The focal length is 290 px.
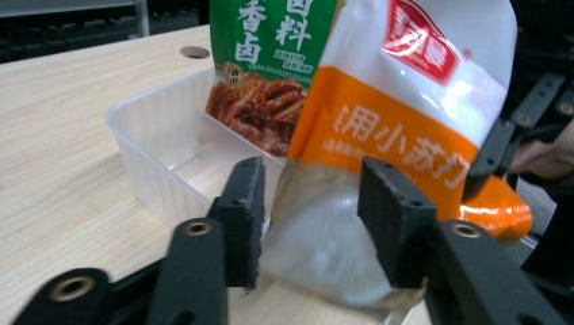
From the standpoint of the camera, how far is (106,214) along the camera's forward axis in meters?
0.255

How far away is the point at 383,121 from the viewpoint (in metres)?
0.130

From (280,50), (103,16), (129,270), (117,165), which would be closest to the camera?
(129,270)

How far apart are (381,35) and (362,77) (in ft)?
0.063

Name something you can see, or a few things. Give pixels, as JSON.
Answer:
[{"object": "clear plastic tub", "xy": [159, 144]}]

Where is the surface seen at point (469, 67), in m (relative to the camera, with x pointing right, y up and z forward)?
(0.083, 0.044, 0.132)

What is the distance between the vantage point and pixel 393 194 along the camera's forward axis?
0.259 ft

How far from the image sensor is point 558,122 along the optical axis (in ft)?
0.526

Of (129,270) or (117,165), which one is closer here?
(129,270)

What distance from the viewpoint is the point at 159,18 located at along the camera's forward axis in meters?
2.129

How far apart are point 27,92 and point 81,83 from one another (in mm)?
56

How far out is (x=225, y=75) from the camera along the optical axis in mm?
278

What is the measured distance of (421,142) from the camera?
128 millimetres

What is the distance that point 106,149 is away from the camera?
0.308 m

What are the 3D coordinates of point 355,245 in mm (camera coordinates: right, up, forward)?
(32, -39, 137)

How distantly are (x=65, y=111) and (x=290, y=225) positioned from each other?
334mm

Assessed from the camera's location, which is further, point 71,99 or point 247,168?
point 71,99

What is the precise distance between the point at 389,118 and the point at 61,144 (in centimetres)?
32.6
